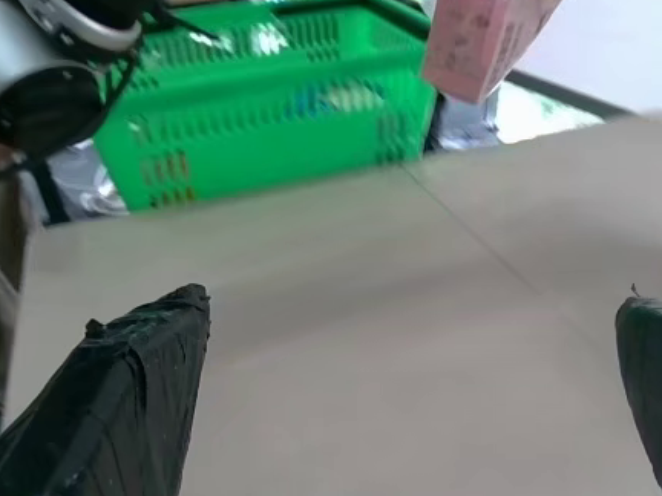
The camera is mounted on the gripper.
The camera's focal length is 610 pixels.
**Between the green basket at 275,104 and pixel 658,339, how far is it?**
53.9 centimetres

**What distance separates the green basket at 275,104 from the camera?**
59.3 centimetres

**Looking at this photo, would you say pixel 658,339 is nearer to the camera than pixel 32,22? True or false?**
true

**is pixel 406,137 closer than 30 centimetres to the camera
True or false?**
false

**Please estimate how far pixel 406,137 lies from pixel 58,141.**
41.1 centimetres

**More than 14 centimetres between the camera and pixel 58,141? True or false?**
true

